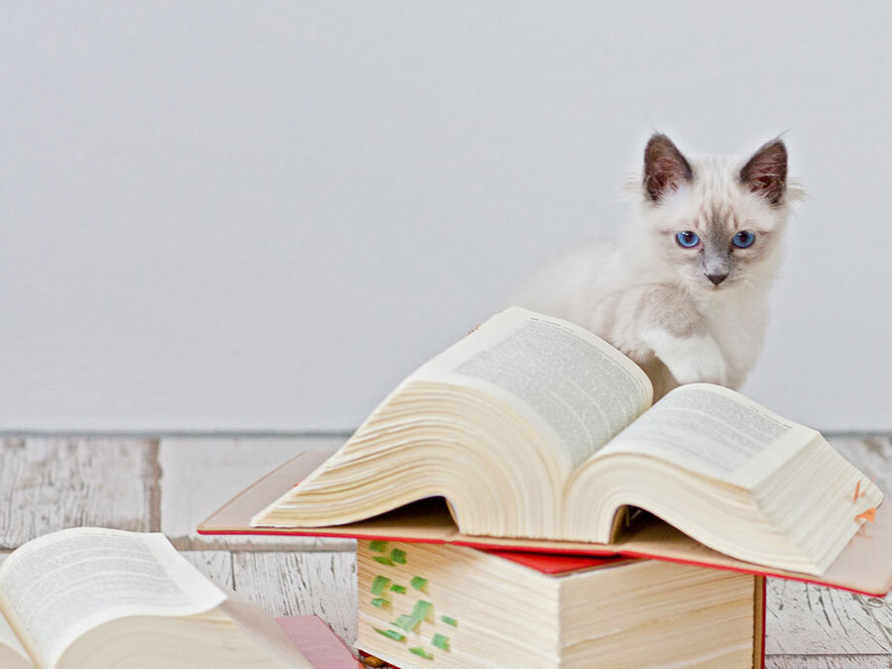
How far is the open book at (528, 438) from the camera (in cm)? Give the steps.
Edges: (332, 454), (882, 502)
Physical span: about 25.6 cm
Span in pixels = sqrt((882 - 332)^2 + (502 - 454)^2) = 552 px
Focal length: about 3070 px
Depth = focal length * physical span / span in pixels = 3070 * 25.6 / 552 = 142.4 cm
